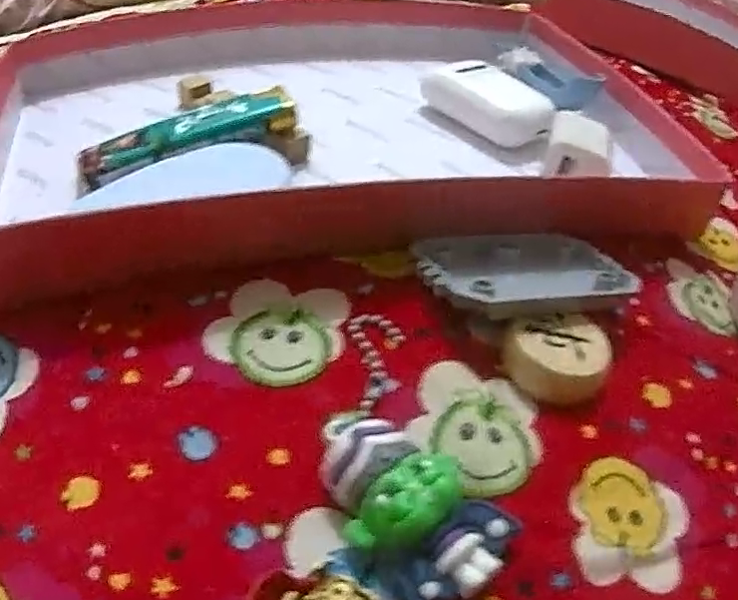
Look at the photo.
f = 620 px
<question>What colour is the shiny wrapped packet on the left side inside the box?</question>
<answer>Mostly green, with gold</answer>
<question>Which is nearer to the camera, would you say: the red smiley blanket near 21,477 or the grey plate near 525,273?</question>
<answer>the red smiley blanket</answer>
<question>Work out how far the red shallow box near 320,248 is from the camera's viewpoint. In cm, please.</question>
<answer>approx. 18.3 cm</answer>
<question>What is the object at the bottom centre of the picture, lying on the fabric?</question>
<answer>It is a small toy figure with a cord attached, like a keychain.</answer>
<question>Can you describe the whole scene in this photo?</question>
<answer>A shallow red box with a pale lining sits on a red fabric printed with smiling flowers, stars and dots. Inside the box are a shiny green packet, a pale blue rounded object, white items and a few small pieces. In front of it lie a flat grey piece, a round tan disc and a small figure with a green face and a twisted cord.</answer>
